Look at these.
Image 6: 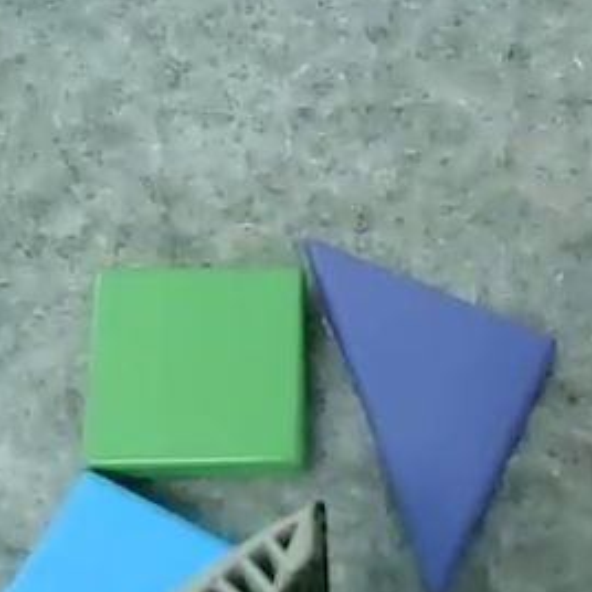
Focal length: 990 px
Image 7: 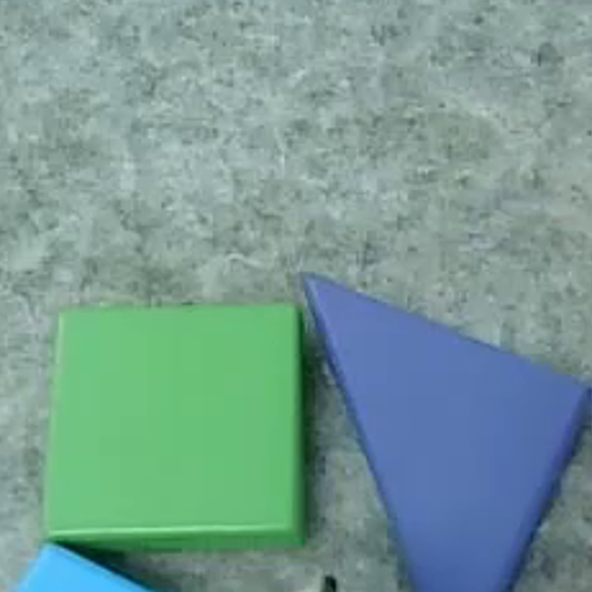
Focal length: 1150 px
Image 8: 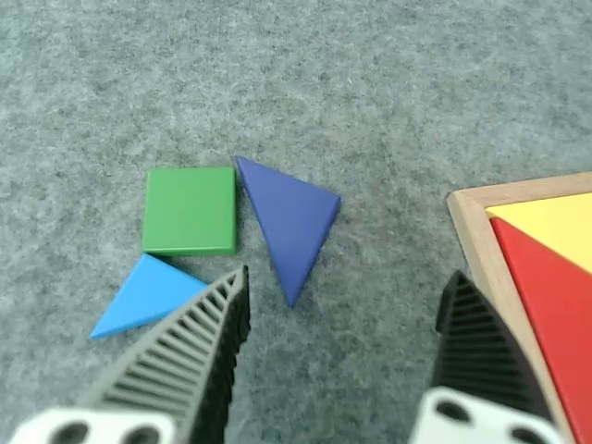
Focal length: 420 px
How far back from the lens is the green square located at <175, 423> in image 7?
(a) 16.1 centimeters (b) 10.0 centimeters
(a) 16.1 centimeters
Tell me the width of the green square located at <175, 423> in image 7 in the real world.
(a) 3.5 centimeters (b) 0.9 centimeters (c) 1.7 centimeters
(a) 3.5 centimeters
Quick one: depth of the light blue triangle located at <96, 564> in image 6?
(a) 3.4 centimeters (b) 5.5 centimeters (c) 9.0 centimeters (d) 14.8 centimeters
(d) 14.8 centimeters
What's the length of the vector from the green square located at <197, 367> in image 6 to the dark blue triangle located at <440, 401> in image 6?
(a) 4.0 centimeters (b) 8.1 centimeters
(a) 4.0 centimeters
